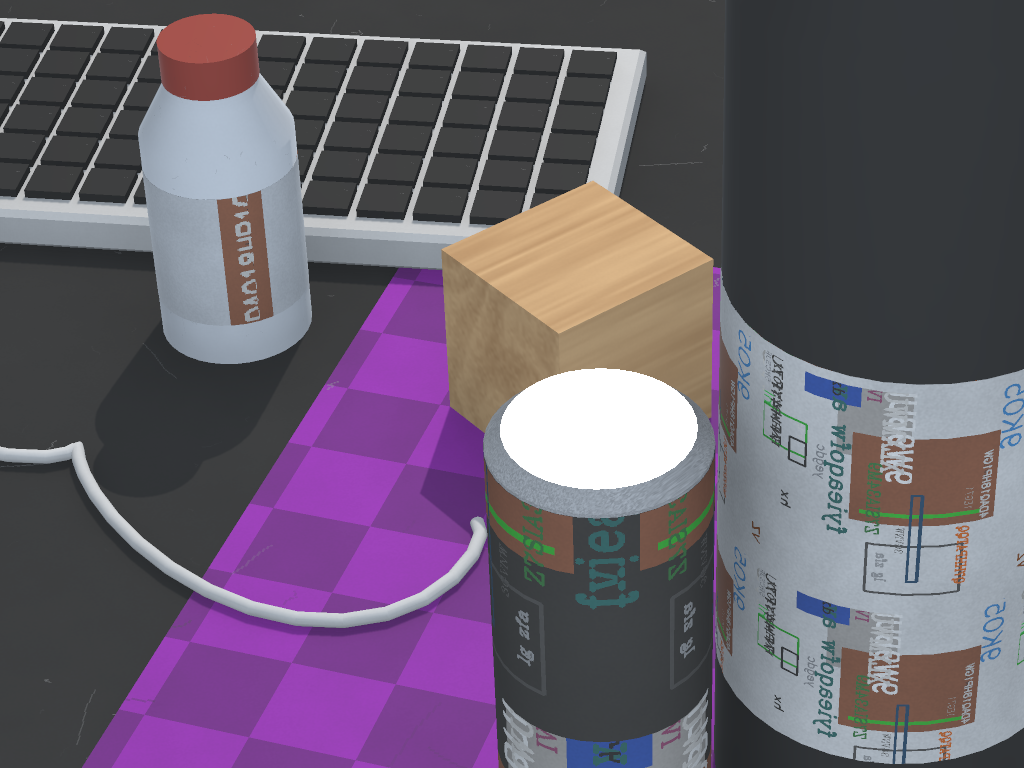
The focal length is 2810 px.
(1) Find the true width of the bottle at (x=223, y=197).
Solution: 4.7 cm
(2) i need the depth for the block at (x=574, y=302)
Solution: 81.0 cm
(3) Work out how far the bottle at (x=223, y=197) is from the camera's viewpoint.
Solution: 85.4 cm
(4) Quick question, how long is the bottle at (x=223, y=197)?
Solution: 11.2 cm
